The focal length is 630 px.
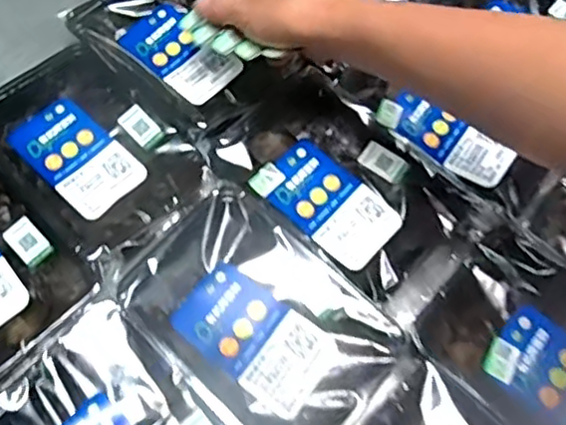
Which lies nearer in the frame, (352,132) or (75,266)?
(75,266)

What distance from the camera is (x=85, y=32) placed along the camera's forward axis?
0.51m

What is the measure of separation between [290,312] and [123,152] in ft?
0.57

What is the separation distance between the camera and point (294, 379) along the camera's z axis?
16.58 inches

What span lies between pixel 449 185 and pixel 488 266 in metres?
0.06

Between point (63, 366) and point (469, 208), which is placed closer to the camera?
point (63, 366)

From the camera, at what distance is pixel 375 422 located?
419 mm

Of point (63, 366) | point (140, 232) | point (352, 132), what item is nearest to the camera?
point (63, 366)

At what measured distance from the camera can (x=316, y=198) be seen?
48.4 cm

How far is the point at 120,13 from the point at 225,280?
0.25 m

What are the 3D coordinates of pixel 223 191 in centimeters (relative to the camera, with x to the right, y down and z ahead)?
(-4.5, -1.7, 47.1)

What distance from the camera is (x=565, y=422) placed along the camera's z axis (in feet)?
1.42

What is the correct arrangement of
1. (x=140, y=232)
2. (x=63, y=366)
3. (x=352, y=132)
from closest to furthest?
(x=63, y=366) → (x=140, y=232) → (x=352, y=132)

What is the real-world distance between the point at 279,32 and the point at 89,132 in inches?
6.86

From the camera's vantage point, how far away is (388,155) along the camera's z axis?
49.6 centimetres

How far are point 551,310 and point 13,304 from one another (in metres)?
0.36

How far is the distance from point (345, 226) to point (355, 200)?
24mm

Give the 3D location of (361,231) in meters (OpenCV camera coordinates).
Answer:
(0.055, 0.012, 0.473)

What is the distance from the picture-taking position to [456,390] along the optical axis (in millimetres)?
435

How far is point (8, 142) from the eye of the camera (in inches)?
18.20

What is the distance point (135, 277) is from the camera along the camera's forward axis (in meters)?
0.43

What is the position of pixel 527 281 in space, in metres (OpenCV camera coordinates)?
(0.165, 0.045, 0.468)

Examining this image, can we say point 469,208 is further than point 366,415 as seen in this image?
Yes
